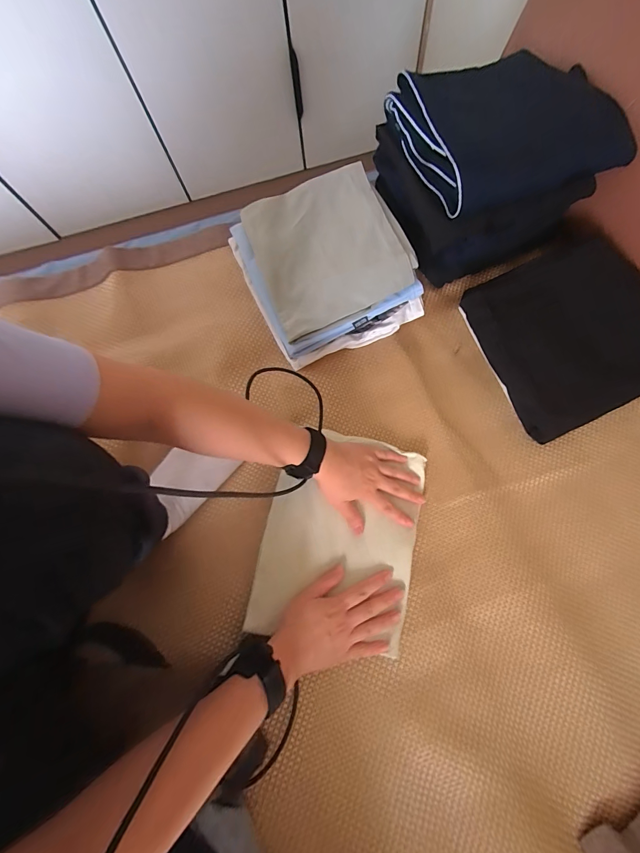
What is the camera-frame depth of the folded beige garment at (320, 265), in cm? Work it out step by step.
Opposite edges: (301, 184), (357, 320)
Actual size parallel to the image plane ≈ 22.7 cm
Apparent size = √((357 − 301)² + (320 − 184)²) = 147 px
Focal length ≈ 350 px
Depth = focal length × actual size / apparent size = 350 × 22.7 / 147 = 54.0 cm
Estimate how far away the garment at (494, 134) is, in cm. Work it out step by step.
Opposite edges: (407, 159), (613, 98)
Actual size parallel to the image plane ≈ 30.8 cm
Apparent size = √((613 − 407)² + (159 − 98)²) = 215 px
Depth = focal length × actual size / apparent size = 350 × 30.8 / 215 = 50.1 cm
